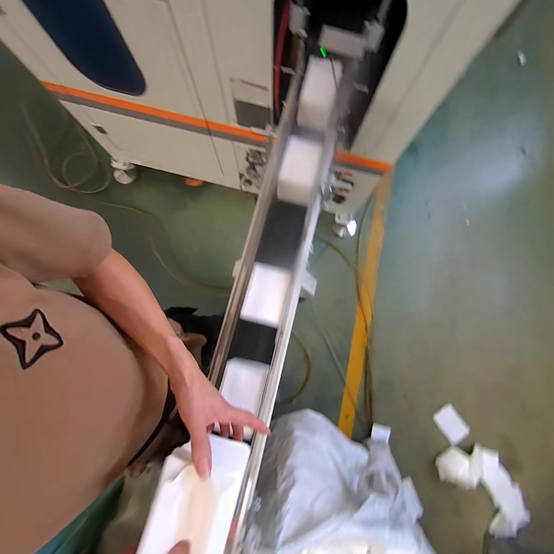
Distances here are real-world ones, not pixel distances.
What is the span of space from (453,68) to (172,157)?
1.211 meters

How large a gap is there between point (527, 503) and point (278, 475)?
1.419 m

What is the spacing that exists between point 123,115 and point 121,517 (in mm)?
1413

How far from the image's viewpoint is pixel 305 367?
136.7cm

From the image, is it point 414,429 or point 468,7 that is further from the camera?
point 414,429

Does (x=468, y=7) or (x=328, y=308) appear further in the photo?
(x=328, y=308)

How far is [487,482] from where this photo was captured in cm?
126.3

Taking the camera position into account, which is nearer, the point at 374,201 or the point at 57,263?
the point at 57,263

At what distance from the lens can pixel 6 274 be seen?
207mm

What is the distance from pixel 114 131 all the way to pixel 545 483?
282.1 centimetres

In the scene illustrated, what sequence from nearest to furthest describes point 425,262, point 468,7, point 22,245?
1. point 22,245
2. point 468,7
3. point 425,262

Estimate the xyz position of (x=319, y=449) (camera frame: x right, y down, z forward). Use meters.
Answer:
(0.148, 0.605, 0.849)

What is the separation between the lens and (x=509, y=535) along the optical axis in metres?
1.140

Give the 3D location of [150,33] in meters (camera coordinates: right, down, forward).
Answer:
(-0.392, -0.754, 0.751)

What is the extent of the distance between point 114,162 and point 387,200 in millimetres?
1642

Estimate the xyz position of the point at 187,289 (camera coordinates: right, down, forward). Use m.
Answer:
(-0.535, 0.073, 1.448)

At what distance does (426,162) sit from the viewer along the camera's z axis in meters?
1.538

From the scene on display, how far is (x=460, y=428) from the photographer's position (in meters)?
1.232

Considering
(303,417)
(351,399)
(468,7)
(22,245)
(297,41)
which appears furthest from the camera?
(351,399)

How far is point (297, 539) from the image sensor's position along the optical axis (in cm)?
53.7

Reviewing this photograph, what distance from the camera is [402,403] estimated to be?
1.326 meters

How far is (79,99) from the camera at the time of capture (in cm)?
105.0

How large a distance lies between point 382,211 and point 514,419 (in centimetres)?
143.2
